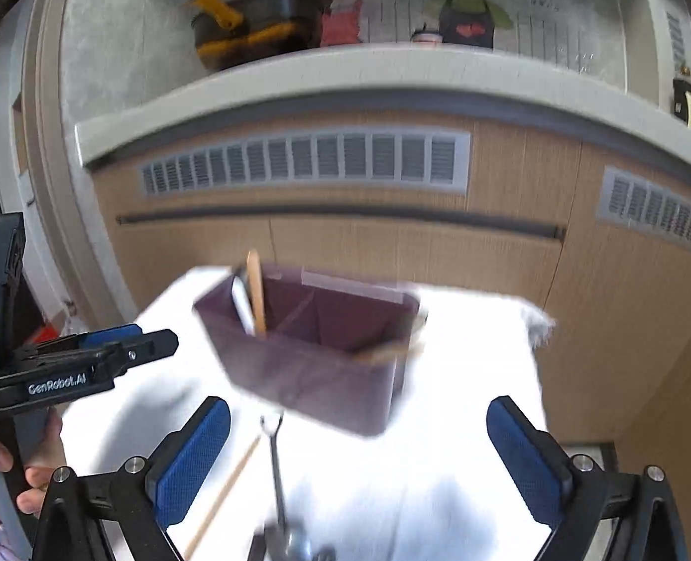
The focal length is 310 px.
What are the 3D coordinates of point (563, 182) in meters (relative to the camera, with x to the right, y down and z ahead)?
(0.268, -0.131, 0.299)

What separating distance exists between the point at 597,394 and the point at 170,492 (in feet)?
2.29

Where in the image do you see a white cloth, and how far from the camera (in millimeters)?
(459, 419), 243 millimeters

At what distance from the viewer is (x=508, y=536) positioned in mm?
140

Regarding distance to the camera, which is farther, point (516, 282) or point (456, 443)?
point (516, 282)

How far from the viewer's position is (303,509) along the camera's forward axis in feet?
0.60

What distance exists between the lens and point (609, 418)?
0.46m

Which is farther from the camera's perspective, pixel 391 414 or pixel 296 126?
pixel 296 126

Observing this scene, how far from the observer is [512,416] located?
8.2cm

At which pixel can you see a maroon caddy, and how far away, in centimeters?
[310, 364], 20.9 centimeters

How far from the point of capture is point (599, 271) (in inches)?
13.09

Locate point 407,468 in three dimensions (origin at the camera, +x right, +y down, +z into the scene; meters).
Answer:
(0.049, 0.149, 0.208)

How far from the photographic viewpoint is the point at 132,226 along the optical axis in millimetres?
547

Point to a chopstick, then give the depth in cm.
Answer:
[223,493], 19.1 cm

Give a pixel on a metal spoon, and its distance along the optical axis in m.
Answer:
[280,508], 0.179 m

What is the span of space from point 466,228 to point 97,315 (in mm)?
805

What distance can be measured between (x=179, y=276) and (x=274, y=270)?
0.40 meters

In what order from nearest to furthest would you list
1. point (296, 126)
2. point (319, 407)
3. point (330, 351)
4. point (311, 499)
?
point (311, 499) < point (319, 407) < point (330, 351) < point (296, 126)

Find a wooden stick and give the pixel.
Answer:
[256,292]

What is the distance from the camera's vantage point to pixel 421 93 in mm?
302

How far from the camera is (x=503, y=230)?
36.5 cm

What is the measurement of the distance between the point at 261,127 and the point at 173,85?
618mm
